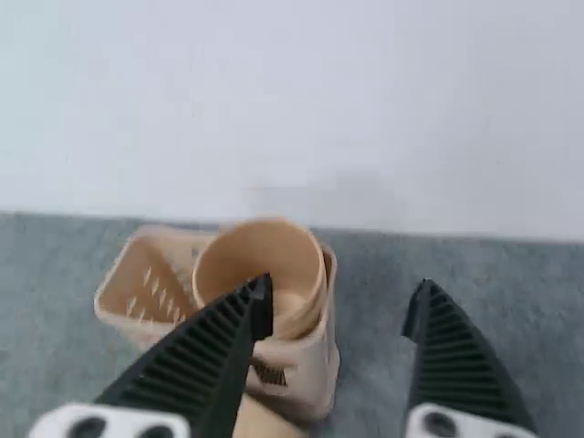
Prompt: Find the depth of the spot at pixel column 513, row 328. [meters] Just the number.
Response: 0.373

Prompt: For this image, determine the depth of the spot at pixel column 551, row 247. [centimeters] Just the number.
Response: 41.8

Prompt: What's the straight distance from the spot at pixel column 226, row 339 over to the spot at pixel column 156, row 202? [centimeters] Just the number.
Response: 45.6

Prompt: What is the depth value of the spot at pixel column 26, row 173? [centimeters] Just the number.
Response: 54.9

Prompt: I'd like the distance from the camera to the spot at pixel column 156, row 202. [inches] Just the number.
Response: 20.8

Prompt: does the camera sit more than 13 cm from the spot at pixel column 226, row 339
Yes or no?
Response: No.

